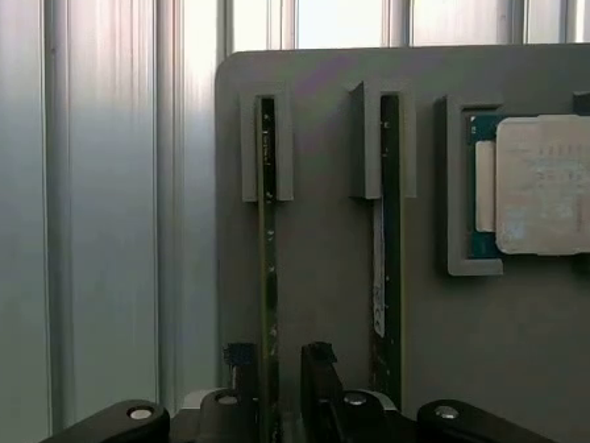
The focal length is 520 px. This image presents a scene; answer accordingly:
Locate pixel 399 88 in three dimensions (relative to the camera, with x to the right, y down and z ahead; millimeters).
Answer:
(30, -38, 149)

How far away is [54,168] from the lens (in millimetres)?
177

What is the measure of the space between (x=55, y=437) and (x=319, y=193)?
0.110 meters

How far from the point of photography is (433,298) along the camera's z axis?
0.179m

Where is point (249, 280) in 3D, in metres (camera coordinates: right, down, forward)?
(-0.016, 0.020, 0.178)

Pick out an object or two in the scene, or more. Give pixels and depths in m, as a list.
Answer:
- grey holder [324,224]: 0.176 m
- CPU [553,186]: 0.166 m
- ram [266,251]: 0.155 m

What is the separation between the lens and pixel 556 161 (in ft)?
0.541

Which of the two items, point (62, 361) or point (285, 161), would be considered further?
point (62, 361)

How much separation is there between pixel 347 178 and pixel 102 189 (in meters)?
0.085

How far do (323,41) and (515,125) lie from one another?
0.068 m

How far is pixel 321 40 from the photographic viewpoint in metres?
0.179

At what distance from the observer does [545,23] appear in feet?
0.601

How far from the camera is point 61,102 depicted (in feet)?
0.575

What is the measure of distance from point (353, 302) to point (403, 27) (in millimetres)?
97

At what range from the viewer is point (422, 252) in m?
0.178

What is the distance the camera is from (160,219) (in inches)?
7.12
